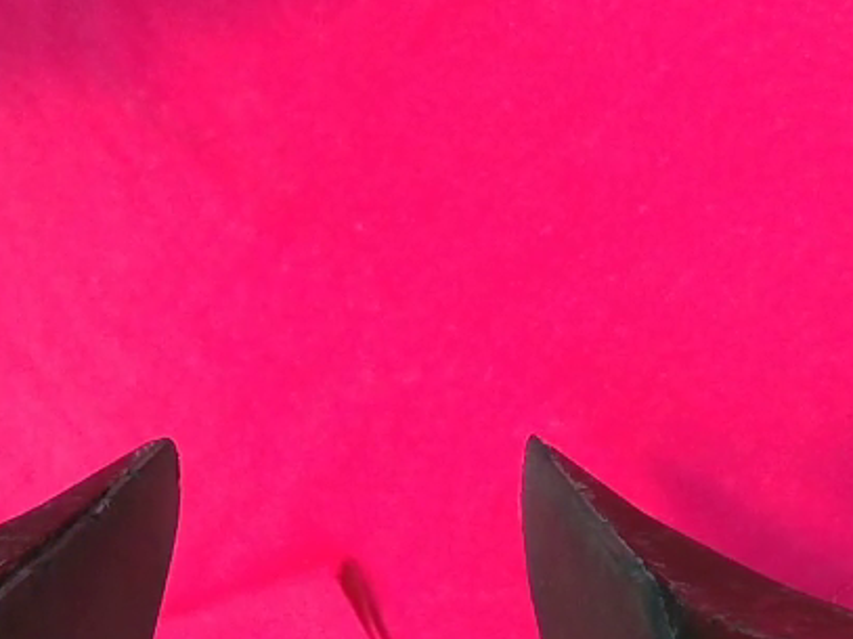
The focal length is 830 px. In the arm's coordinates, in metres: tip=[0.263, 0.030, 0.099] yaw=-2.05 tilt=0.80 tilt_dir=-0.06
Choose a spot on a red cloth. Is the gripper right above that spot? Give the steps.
Red cloth: at (346, 177)
Going straight down, the gripper lands at: (482, 380)
Error right in the image: about -0.041 m
Error up in the image: about 0.057 m
Image right, in the arm's axes = (cos(yaw), sin(yaw)) = (cos(-2.05), sin(-2.05)) = (-0.461, -0.887)
Image up, in the arm's axes = (-sin(yaw), cos(yaw)) = (0.887, -0.461)
Move = error right * image right + error up * image up = -0.041 * (-0.461, -0.887) + 0.057 * (0.887, -0.461) = (0.069, 0.010) m
Target = tip + move = (0.263, 0.030) + (0.069, 0.010) = (0.332, 0.040) m
Length of the move = sqrt(0.069^2 + 0.010^2) = 0.070 m
Lined up (within 0.02 m)? 0.070 >= 0.02, so no
